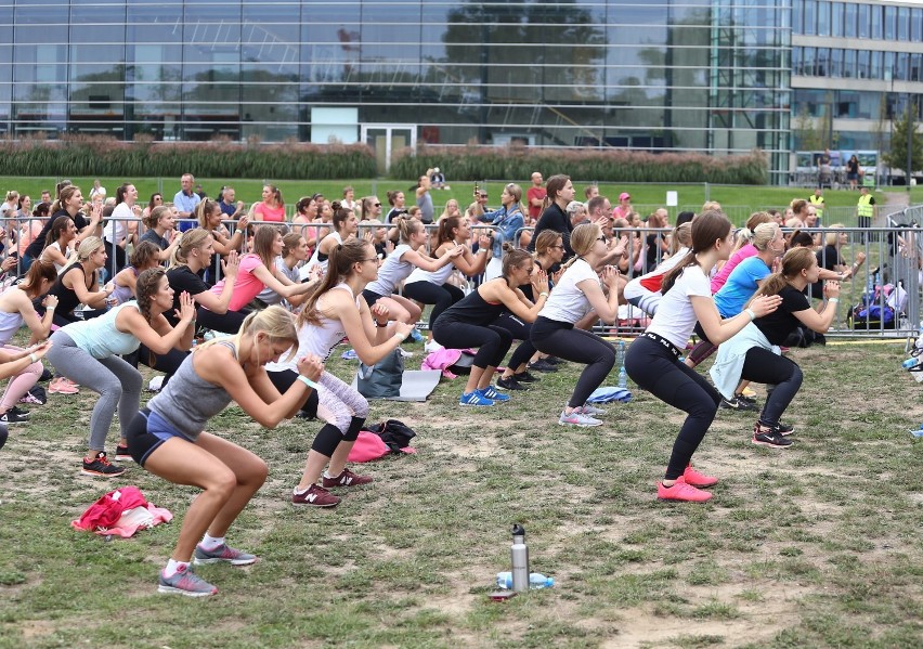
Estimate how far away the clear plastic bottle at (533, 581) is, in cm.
649.6
